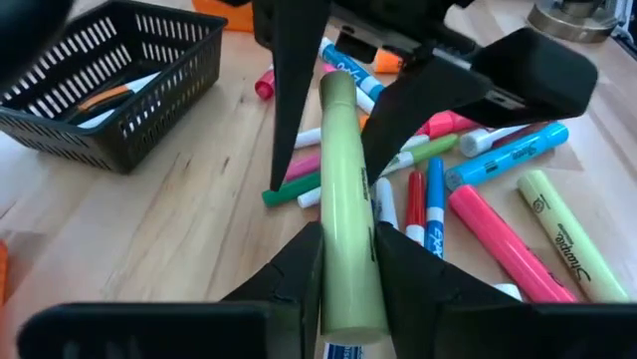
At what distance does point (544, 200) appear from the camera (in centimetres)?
20.6

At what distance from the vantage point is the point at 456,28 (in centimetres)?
39.9

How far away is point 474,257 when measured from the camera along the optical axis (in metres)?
0.192

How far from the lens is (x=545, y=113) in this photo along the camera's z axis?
144 mm

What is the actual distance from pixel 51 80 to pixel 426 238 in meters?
0.292

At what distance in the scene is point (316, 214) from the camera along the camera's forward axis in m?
0.207

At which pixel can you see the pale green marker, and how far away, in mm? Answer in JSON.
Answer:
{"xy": [344, 199], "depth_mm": 104}

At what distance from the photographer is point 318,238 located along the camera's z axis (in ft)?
0.298

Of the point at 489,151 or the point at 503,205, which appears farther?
the point at 489,151

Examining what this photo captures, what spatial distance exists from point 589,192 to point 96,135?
1.078 feet

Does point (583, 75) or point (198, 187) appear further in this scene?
point (198, 187)

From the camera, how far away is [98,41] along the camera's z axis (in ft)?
0.886

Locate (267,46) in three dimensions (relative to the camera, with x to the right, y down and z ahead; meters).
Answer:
(-0.026, -0.066, 0.156)

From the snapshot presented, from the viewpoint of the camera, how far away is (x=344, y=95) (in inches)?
5.57

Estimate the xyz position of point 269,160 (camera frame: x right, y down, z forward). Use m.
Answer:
(-0.038, -0.016, 0.236)

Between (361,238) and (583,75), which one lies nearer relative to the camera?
(361,238)

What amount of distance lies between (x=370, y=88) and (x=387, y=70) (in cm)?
5.0

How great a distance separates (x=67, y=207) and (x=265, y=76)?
0.570 ft
